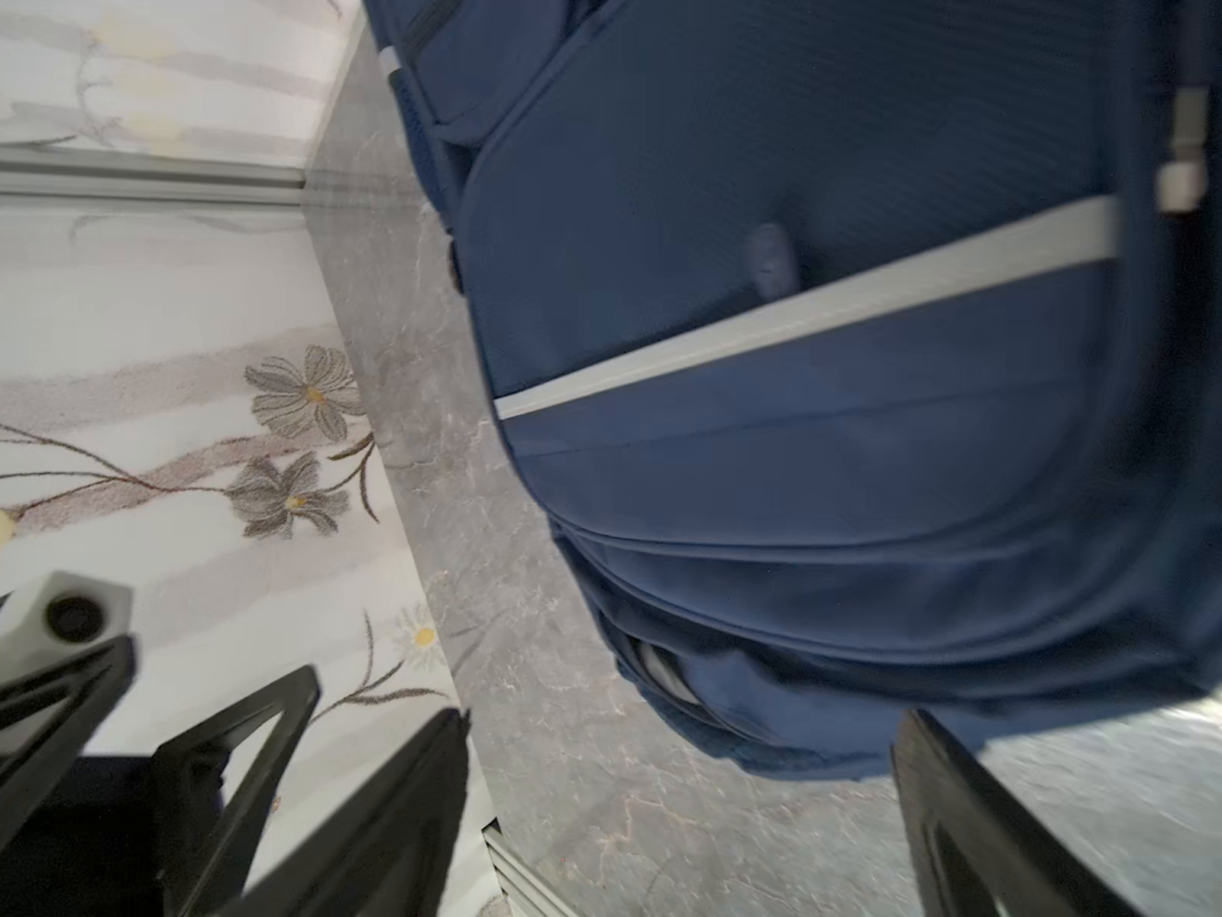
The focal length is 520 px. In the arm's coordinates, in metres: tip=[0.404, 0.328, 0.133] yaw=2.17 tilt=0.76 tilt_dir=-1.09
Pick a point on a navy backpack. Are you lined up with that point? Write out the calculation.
Navy backpack: at (931, 294)
Going straight down, the gripper lands at: (841, 579)
Gap right in the image ≈ 0.012 m
Gap up in the image ≈ 0.071 m
Image right, in the arm's axes = (cos(yaw), sin(yaw)) = (cos(2.17), sin(2.17)) = (-0.564, 0.826)
Image up, in the arm's axes = (-sin(yaw), cos(yaw)) = (-0.826, -0.564)
Move = gap right · image right + gap up · image up = 0.012 · (-0.564, 0.826) + 0.071 · (-0.826, -0.564) = (-0.065, -0.030) m
Goal = tip + move = (0.404, 0.328) + (-0.065, -0.030) = (0.339, 0.298) m
Distance to move = √((-0.065)² + (-0.030)²) = 0.072 m
Lined up (within 0.02 m)? 0.072 ≥ 0.02, so no
